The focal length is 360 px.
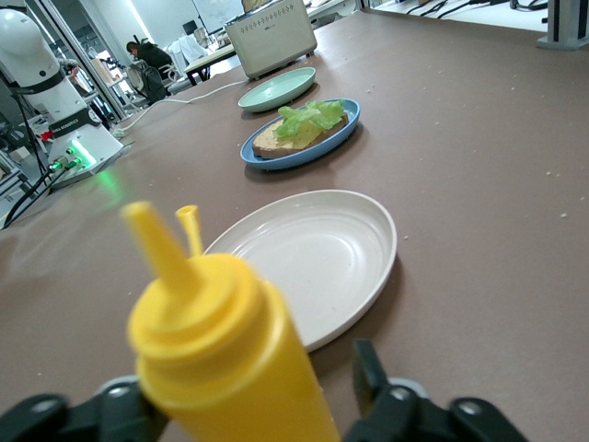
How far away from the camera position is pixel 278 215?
387 millimetres

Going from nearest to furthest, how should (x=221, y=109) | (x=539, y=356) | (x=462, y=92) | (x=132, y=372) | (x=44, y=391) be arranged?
(x=539, y=356)
(x=132, y=372)
(x=44, y=391)
(x=462, y=92)
(x=221, y=109)

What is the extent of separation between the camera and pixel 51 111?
3.049 ft

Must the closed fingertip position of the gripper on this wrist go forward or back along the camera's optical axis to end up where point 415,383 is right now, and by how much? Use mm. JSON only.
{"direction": "forward", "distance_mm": 41}

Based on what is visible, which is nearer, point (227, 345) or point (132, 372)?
point (227, 345)

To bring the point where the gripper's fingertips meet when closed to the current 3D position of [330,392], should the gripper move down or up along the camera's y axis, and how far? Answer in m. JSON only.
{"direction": "down", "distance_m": 0.047}

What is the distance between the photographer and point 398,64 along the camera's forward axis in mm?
708

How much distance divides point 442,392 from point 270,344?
0.470 feet

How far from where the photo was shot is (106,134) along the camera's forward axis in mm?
1029

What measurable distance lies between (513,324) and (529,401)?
4.7 centimetres

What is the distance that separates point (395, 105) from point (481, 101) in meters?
0.132

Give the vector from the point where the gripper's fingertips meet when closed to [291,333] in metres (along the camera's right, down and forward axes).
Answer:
(0.009, -0.025, -0.052)

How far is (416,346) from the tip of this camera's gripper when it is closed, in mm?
109

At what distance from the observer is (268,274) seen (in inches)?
13.02

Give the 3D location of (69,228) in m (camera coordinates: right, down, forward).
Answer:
(-0.436, 0.012, 0.677)

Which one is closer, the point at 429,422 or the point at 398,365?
the point at 429,422

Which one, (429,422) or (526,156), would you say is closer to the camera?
(429,422)

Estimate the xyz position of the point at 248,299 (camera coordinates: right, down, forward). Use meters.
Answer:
(-0.014, 0.022, 0.103)

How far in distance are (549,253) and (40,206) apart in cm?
105.0

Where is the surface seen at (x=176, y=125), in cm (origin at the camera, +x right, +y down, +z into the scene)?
(-35.4, -28.5, 104.4)

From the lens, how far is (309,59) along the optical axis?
3.544ft

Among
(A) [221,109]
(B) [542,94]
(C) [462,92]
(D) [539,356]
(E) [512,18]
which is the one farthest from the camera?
(A) [221,109]

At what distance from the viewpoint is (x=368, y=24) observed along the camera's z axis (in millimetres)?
1172

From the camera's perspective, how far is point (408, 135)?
0.458 m

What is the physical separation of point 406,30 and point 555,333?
2.973 feet

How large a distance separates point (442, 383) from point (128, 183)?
73.8 cm

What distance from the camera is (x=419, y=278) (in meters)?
0.269
